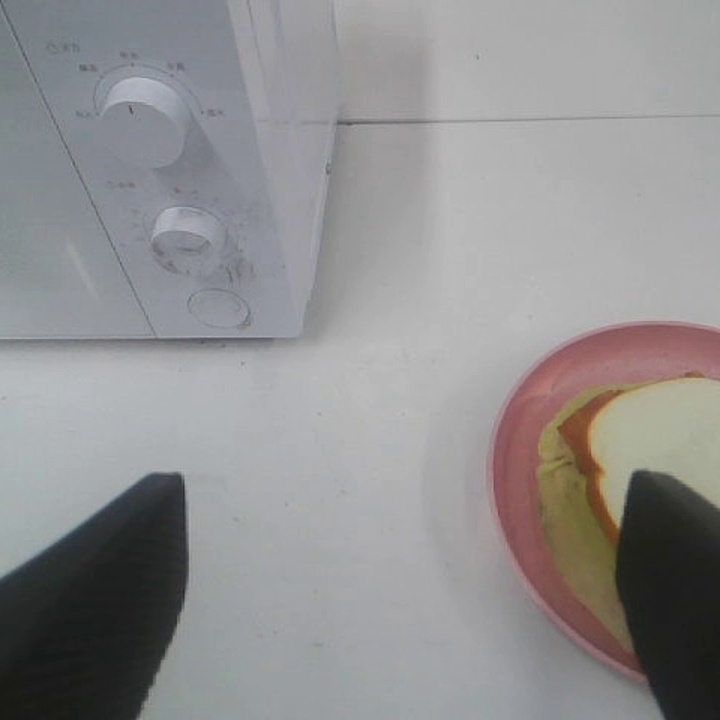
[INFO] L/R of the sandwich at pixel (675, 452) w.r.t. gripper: Right
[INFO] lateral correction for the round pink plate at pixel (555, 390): 9 cm right
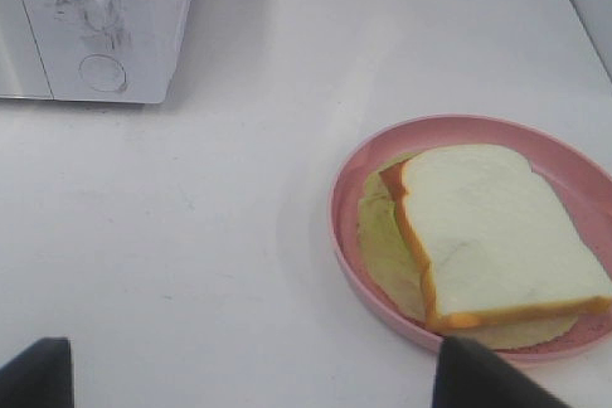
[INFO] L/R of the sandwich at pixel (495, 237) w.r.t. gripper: Right
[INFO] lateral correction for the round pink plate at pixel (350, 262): 7 cm right
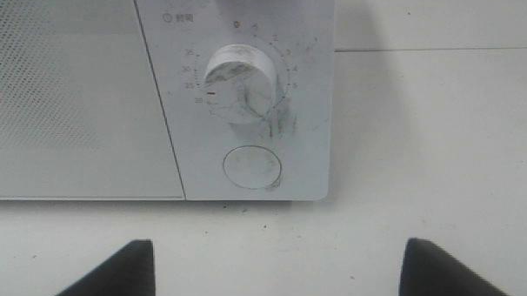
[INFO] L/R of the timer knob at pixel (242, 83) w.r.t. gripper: Left
